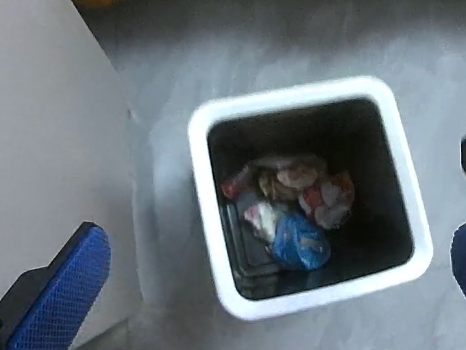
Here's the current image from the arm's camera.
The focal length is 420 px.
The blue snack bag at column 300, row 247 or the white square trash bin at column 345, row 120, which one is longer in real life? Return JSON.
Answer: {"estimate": "white square trash bin"}
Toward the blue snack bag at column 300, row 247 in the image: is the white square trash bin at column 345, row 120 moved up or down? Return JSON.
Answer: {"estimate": "down"}
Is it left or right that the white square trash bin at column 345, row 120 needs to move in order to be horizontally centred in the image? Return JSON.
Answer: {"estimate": "left"}
